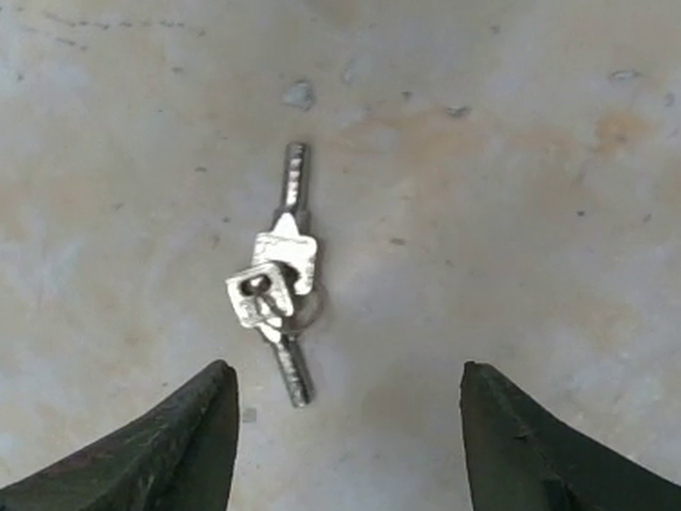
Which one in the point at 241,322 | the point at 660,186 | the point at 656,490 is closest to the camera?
the point at 656,490

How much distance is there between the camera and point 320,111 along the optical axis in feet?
0.637

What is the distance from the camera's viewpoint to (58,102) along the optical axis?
0.209 meters

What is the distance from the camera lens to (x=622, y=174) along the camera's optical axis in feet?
0.589

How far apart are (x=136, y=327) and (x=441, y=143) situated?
101mm

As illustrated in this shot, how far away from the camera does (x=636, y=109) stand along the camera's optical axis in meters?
0.178

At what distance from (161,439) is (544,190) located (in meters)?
0.123

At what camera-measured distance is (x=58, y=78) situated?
0.208 m

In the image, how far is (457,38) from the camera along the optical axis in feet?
0.612

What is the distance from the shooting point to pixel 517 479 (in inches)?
3.72

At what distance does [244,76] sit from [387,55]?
0.040 m

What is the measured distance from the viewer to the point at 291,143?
0.195 m

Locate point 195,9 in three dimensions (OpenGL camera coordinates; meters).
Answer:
(-0.040, 0.068, -0.200)

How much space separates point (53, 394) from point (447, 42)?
151 mm

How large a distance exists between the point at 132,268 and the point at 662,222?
14.5 centimetres

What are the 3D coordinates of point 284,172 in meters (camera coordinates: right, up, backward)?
(-0.015, 0.023, -0.195)

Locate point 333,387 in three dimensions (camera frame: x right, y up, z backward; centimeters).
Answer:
(-0.2, -3.7, -19.5)

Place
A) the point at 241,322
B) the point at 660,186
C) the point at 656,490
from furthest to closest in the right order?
1. the point at 241,322
2. the point at 660,186
3. the point at 656,490

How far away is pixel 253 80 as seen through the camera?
7.77 inches

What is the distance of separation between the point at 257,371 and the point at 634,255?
10.6 centimetres

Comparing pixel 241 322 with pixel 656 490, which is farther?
pixel 241 322

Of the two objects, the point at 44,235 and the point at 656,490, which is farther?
the point at 44,235
